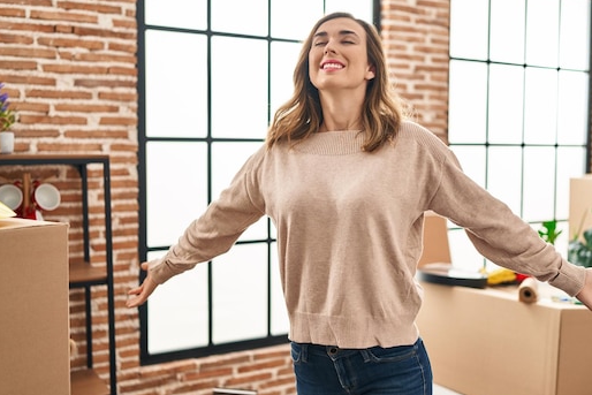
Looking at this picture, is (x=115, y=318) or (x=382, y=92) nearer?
(x=382, y=92)

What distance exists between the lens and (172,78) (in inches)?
128

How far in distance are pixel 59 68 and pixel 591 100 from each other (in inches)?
149

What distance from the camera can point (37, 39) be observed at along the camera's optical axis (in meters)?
2.79

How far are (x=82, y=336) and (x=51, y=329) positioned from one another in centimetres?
186

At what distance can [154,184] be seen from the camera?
3.25m

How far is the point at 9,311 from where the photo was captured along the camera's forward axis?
1.15m

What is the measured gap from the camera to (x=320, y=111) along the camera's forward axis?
72.7 inches

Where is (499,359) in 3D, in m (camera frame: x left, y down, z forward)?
(-0.71, 0.56, 2.33)

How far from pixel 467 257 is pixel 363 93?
9.30 feet

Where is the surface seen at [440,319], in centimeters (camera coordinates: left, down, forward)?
(-55, 46, 254)

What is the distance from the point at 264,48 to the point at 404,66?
33.0 inches

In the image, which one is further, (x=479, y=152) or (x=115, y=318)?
(x=479, y=152)

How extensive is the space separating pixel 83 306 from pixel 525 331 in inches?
72.3

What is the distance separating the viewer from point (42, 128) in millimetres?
2840

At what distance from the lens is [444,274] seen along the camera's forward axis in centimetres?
254

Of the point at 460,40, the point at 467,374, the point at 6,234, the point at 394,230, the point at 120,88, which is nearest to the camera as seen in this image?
the point at 6,234

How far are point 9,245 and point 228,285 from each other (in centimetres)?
237

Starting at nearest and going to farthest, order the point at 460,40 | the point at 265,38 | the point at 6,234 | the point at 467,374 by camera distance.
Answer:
the point at 6,234 < the point at 467,374 < the point at 265,38 < the point at 460,40

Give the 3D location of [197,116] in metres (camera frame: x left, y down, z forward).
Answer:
(0.49, -0.40, 3.36)

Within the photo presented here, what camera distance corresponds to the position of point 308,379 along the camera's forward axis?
169 cm

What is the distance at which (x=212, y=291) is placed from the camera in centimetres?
345

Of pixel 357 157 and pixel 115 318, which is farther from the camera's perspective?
pixel 115 318
